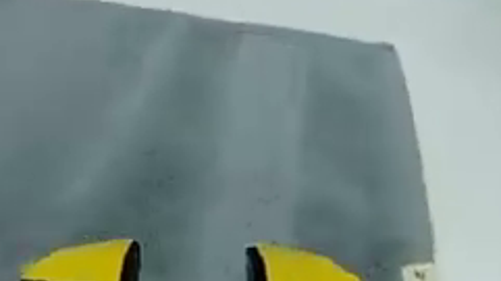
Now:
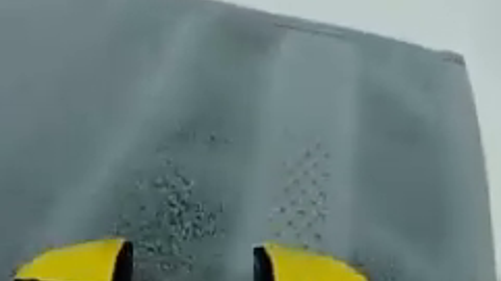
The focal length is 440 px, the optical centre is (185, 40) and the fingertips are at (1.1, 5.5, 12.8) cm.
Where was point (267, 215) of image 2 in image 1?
[236, 201]
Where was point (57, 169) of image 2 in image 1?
[56, 171]
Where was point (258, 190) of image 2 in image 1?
[228, 179]
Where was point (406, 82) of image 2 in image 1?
[346, 70]
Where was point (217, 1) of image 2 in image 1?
[189, 14]
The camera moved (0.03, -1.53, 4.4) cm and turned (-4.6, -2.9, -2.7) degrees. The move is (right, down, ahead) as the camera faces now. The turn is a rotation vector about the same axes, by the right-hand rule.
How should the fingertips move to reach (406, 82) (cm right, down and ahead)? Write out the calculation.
Same point in image 1: (346, 70)
Lens distortion: large, but it mostly cancels out here
Corrected for the turn = (346, 70) rotated by (4.6, 2.9, 2.7) degrees = (370, 43)
Parallax in y = 43 − 82 = -39 px
Pixels from centre = 43 − 40 = 3 px
Depth = (focal length × move down − pixels from centre × move ahead) ÷ parallax = (440 × (-1.53) − 3 × 4.4) ÷ (-39) = (-673.2 − 13.2) ÷ (-39) = -686.4 ÷ (-39) = 17.6 cm
Right of the camera ≈ 9.7 cm
Down from the camera ≈ 1.8 cm
From the fingertips = (right, down, depth) − fingertips = (9.7, 1.8, 17.6) − (1.1, 5.5, 12.8) = (8.6, -3.7, 4.8) cm
Between the fingers? no
